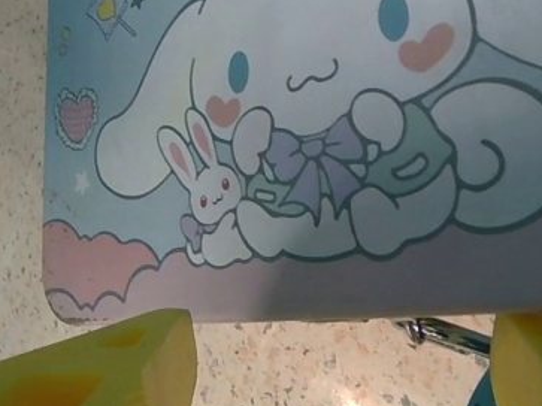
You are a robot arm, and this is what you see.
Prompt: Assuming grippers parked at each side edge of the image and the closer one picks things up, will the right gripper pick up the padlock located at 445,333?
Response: Yes

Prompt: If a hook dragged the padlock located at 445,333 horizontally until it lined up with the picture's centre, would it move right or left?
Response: Left

